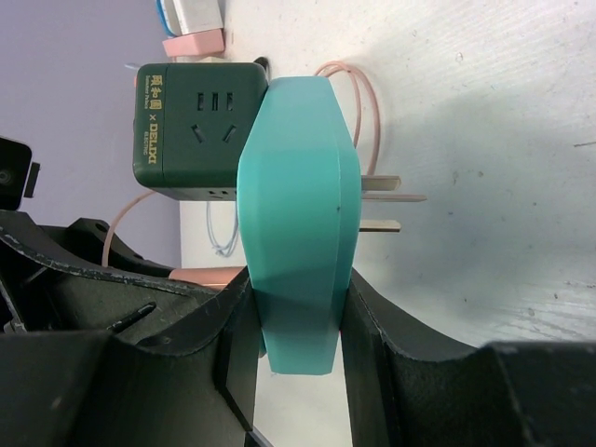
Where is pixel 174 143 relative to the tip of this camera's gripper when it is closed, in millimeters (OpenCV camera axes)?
(-54, -54, 5)

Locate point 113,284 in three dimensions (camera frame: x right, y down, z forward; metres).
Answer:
(-0.084, 0.024, 0.160)

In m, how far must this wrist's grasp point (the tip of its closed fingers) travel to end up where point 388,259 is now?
0.114

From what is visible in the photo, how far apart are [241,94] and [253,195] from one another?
0.080m

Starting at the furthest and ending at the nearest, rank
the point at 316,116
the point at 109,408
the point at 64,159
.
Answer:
the point at 64,159, the point at 316,116, the point at 109,408

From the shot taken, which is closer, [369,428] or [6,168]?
[369,428]

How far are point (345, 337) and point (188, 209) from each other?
60.3 cm

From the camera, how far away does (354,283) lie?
0.118 meters

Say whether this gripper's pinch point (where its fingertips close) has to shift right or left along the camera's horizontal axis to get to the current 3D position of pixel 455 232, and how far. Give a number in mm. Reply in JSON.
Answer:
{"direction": "right", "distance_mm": 85}

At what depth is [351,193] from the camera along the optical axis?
0.315 feet

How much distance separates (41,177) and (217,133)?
2.154 ft

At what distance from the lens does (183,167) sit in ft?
0.506

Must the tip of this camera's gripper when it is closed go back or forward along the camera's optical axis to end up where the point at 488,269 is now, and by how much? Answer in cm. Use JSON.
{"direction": "forward", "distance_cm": 3.8}

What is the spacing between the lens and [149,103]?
15.6 centimetres

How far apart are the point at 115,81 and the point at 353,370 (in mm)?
787

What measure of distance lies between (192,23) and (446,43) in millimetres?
394

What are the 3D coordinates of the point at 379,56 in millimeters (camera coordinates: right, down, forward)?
(51, -119, 251)

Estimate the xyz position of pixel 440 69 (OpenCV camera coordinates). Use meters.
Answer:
(0.078, -0.092, 0.210)

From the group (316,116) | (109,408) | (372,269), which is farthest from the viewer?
(372,269)

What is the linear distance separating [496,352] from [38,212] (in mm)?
784

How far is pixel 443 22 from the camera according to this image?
0.206 meters

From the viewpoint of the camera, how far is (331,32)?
0.296 metres

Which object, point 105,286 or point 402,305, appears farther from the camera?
point 402,305

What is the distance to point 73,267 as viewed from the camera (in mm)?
157

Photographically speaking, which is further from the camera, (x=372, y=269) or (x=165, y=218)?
(x=165, y=218)

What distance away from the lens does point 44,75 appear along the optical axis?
0.648m

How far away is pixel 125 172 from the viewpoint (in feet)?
2.357
